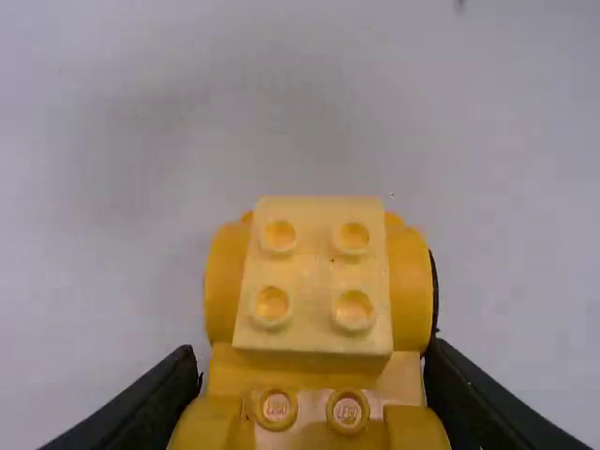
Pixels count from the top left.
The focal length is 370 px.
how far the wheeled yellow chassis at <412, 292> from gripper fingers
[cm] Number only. 3.3
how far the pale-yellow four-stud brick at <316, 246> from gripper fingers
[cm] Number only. 3.4
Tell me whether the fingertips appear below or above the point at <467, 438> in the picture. above
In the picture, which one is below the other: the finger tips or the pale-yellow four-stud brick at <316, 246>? the finger tips
